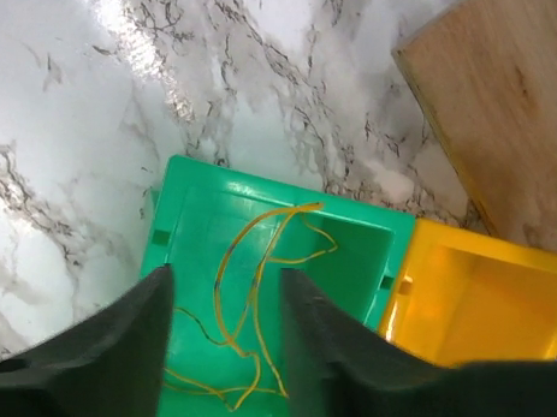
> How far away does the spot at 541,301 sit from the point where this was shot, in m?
roughly 0.287 metres
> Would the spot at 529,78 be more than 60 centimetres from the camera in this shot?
nope
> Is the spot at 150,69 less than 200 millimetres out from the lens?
nope
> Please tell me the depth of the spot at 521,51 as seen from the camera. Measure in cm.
roughly 30.0 centimetres
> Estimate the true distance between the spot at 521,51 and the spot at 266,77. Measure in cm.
roughly 16.0 centimetres
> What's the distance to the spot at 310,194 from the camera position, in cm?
roughly 21.1 centimetres
